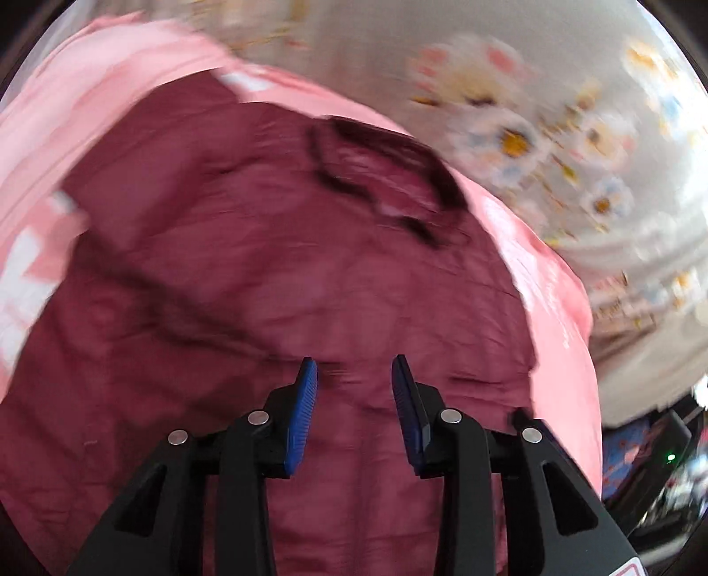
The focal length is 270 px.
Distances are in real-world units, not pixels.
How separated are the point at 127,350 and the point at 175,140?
20.6 centimetres

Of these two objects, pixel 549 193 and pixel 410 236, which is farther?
pixel 549 193

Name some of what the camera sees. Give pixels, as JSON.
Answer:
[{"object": "white label", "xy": [634, 568]}]

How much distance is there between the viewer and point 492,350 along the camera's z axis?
29.0 centimetres

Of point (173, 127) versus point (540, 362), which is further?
point (540, 362)

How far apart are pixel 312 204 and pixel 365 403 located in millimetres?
188

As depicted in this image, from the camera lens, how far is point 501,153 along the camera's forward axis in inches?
17.41

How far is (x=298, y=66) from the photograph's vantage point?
35.7 cm

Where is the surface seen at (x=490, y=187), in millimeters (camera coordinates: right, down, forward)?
(309, -250, 537)

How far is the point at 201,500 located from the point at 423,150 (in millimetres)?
415

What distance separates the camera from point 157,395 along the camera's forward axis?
116 millimetres

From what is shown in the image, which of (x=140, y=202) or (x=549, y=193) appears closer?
(x=140, y=202)

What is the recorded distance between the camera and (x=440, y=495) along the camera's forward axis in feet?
0.55

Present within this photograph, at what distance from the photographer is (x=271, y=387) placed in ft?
0.51

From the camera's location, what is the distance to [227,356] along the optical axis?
15.1 centimetres

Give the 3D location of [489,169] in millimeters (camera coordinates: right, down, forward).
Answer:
(287, -273, 493)

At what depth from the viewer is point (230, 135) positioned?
0.781 feet

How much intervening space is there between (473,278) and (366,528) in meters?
0.30
